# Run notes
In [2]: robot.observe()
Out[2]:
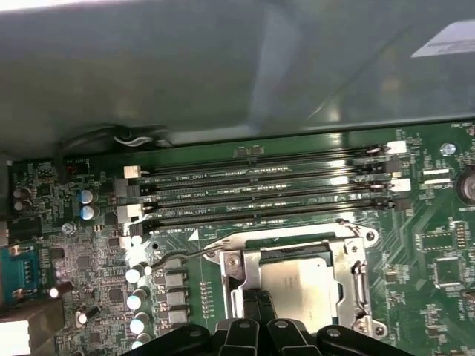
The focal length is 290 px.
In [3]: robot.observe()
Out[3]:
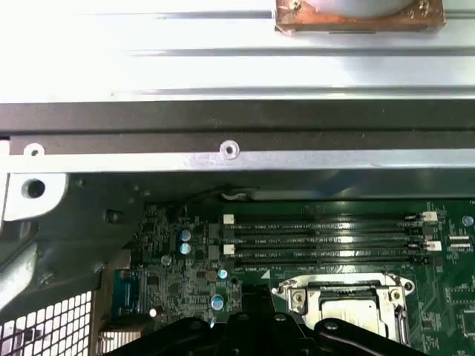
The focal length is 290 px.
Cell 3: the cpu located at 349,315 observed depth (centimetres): 20.0
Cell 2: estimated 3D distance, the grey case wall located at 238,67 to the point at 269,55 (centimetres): 1.0
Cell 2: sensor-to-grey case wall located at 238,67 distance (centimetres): 7.8
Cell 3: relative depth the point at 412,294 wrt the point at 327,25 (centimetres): -5.4
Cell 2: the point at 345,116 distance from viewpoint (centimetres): 14.4
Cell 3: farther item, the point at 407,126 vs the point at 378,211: point at 378,211
